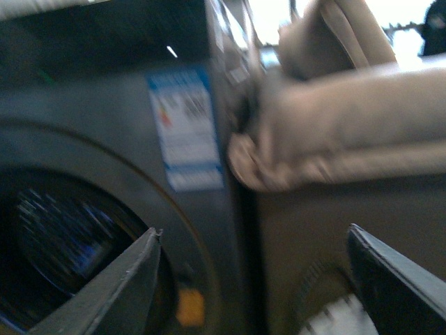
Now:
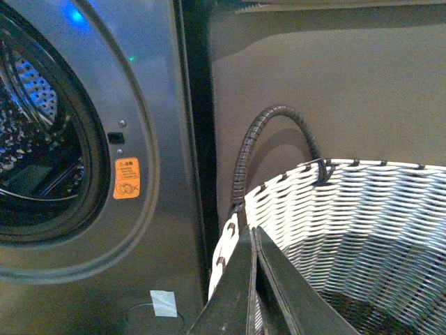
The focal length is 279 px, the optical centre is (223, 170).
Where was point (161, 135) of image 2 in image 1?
[221, 278]
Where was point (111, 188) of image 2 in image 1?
[177, 316]
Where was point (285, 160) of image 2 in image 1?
[329, 292]
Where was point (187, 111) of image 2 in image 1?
[242, 259]
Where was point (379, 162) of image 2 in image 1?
hidden
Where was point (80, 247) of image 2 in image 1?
out of view
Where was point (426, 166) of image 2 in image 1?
out of view
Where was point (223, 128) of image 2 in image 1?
[272, 266]
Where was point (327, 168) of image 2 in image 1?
hidden
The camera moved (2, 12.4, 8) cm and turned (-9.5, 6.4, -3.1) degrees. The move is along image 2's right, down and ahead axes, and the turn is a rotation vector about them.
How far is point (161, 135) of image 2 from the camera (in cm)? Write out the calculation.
In image 1: (221, 278)
Lens distortion: small
Corrected for the turn = (221, 278) rotated by (9.5, -6.4, 3.1) degrees = (186, 227)
Parallax in y = 227 - 135 = 92 px
Pixels from centre = 227 - 170 = 57 px
Depth = (focal length * move down - pixels from centre * move ahead) / parallax = (279 * 12.4 - 57 * 8) / 92 = (3459.6 - 456) / 92 = 3003.6 / 92 = 32.6 cm
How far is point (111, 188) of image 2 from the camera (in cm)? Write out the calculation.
In image 1: (177, 316)
Lens distortion: small
Corrected for the turn = (177, 316) rotated by (9.5, -6.4, 3.1) degrees = (142, 261)
Parallax in y = 261 - 188 = 73 px
Pixels from centre = 261 - 170 = 91 px
Depth = (focal length * move down - pixels from centre * move ahead) / parallax = (279 * 12.4 - 91 * 8) / 73 = (3459.6 - 728) / 73 = 2731.6 / 73 = 37.4 cm
